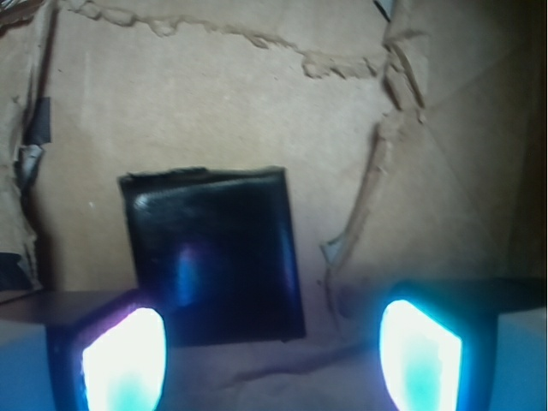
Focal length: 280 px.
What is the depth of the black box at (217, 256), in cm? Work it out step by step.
Physical size ≈ 4.1 cm
Edges: (135, 267), (294, 246)
Size in pixels = √((294 - 135)² + (267 - 246)²) = 160 px
Depth = focal length × physical size / size in pixels = 280 × 4.1 / 160 = 7.2 cm
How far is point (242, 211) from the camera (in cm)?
6.9
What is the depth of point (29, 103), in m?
0.078
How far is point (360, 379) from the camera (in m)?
0.092
